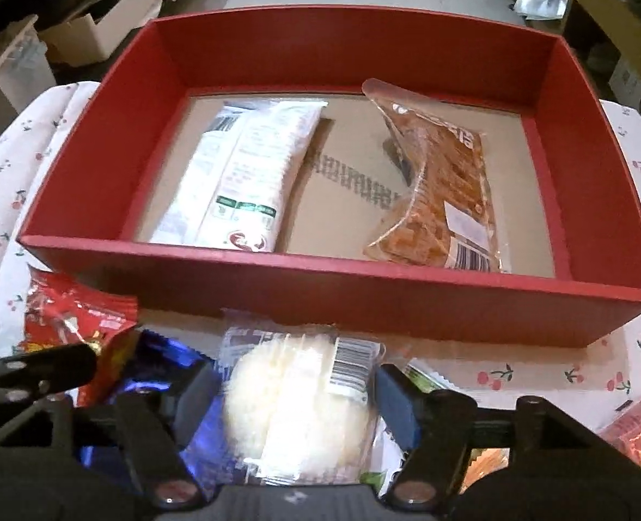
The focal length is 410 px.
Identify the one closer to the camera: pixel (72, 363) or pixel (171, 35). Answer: pixel (72, 363)
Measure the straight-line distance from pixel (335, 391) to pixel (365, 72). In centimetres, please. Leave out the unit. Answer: 22.4
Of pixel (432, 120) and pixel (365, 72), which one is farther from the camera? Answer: pixel (365, 72)
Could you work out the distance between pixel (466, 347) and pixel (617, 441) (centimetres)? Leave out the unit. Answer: 9.6
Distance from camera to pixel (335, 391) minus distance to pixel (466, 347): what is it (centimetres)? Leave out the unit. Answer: -6.5
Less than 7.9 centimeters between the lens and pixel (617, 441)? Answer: no
